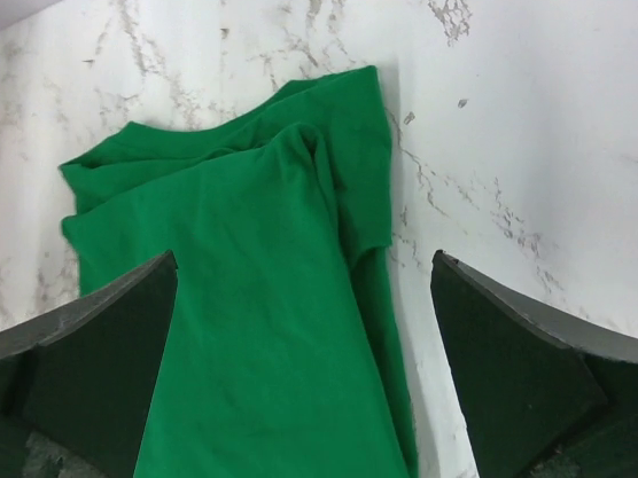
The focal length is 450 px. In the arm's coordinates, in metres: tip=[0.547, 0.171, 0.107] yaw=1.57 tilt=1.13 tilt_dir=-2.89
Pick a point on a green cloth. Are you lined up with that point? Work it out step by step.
Green cloth: pixel (281, 379)
Where the gripper would land if lowered vertically: (382, 275)
Gap right in the picture: about -0.046 m
Gap up in the picture: about -0.049 m
Picture right, in the arm's axes = (cos(yaw), sin(yaw)) = (cos(1.57), sin(1.57)) = (0.001, 1.000)
Picture up, in the arm's axes = (-sin(yaw), cos(yaw)) = (-1.000, 0.001)
Move = gap right * picture right + gap up * picture up = -0.046 * (0.001, 1.000) + (-0.049) * (-1.000, 0.001) = (0.049, -0.046) m
Target = tip + move = (0.547, 0.171) + (0.049, -0.046) = (0.596, 0.125) m
Distance to move = sqrt(0.049^2 + (-0.046)^2) = 0.067 m
Lined up (within 0.02 m)? 0.067 >= 0.02, so no
